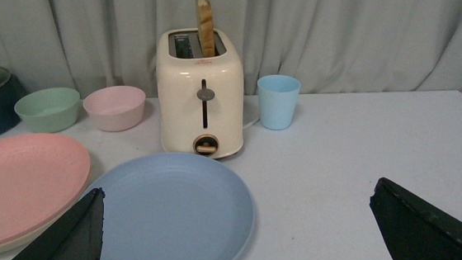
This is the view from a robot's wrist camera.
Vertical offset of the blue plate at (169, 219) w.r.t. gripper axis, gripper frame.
0.261 m down
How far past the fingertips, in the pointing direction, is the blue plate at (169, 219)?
0.226 m
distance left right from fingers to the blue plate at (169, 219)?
0.047 m to the left
